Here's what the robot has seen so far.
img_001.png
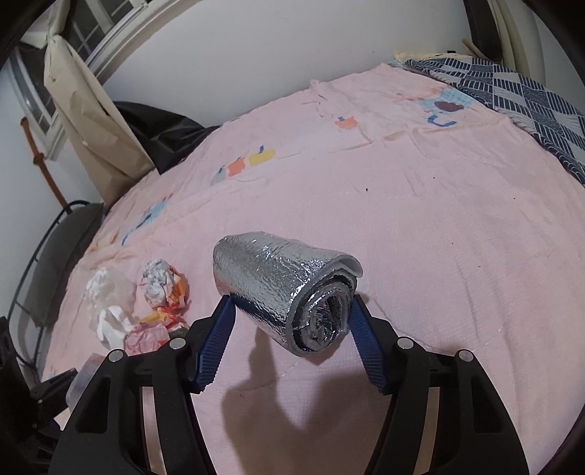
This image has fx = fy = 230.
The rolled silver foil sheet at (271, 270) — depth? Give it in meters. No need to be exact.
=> 0.10
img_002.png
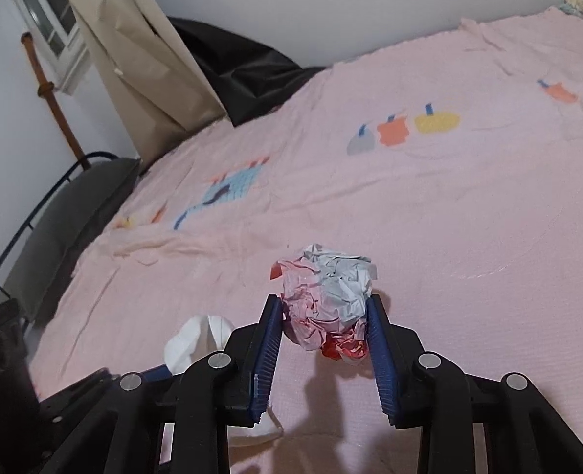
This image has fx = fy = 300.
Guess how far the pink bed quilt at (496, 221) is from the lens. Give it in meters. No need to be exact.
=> 0.15
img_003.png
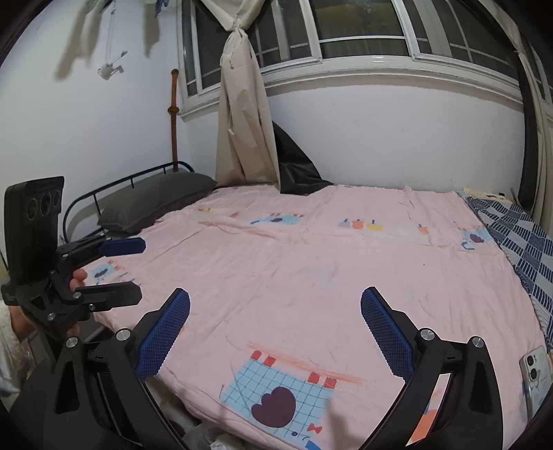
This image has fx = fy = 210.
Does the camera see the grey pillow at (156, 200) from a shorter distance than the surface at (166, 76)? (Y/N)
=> Y
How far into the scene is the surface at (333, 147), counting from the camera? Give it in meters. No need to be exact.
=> 0.91
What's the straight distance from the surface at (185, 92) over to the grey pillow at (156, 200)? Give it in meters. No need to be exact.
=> 0.88
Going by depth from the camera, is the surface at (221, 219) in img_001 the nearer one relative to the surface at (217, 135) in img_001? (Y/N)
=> Y
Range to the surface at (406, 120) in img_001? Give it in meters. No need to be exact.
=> 0.24
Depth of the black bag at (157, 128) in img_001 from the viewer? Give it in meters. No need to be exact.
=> 0.64
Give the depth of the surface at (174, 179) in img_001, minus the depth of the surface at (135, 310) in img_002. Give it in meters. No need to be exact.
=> 0.16
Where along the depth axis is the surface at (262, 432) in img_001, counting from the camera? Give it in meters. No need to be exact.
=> 0.10
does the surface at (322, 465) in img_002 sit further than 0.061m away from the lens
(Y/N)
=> Y
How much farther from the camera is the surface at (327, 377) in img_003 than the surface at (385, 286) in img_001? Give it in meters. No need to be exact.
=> 0.07
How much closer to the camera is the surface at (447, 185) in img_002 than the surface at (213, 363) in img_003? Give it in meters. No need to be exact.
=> 0.04
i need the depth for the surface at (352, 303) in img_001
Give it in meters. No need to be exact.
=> 0.10
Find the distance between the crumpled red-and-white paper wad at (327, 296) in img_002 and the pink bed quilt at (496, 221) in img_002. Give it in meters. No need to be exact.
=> 0.12
